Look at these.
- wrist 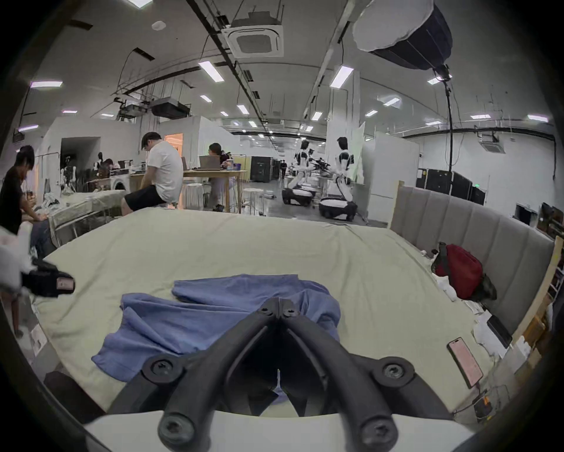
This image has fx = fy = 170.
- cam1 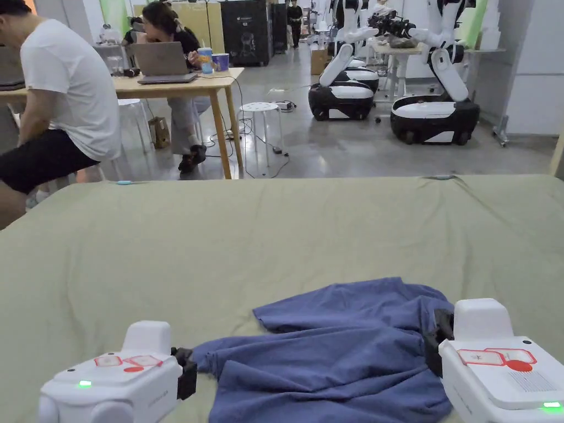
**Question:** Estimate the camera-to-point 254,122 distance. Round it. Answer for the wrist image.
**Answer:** Looks like 285 inches.

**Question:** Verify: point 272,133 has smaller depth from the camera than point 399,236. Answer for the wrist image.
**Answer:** Nope.

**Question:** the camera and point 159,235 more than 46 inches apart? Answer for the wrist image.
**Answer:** Nope.

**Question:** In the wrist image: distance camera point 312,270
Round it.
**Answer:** Roughly 22 inches from the viewpoint.

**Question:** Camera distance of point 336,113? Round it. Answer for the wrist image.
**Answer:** Estimated at 191 inches.

